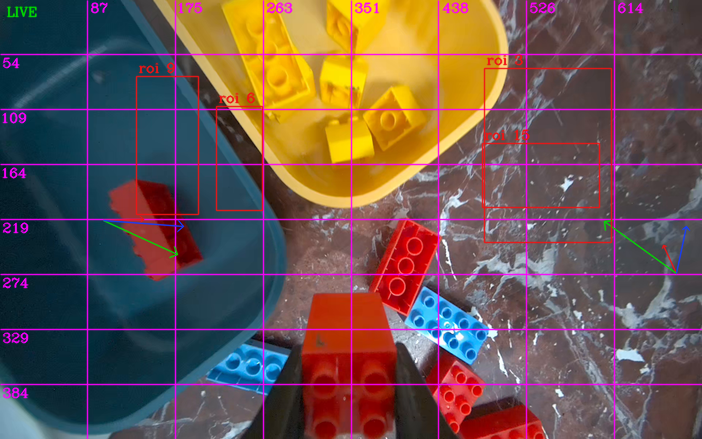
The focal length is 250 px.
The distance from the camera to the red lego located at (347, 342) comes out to 0.085 m.
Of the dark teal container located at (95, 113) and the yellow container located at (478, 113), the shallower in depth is the yellow container.
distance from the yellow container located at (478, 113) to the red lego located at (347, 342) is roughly 0.142 m
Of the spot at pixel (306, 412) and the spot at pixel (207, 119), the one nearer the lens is the spot at pixel (306, 412).
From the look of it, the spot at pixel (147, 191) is 0.171 m from the camera.
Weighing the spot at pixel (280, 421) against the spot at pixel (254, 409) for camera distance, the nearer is the spot at pixel (280, 421).
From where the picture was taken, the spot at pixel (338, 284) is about 0.208 m away.
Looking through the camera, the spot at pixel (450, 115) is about 0.186 m away.
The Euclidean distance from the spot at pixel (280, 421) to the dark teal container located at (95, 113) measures 0.257 m.
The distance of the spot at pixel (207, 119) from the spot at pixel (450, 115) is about 0.165 m.
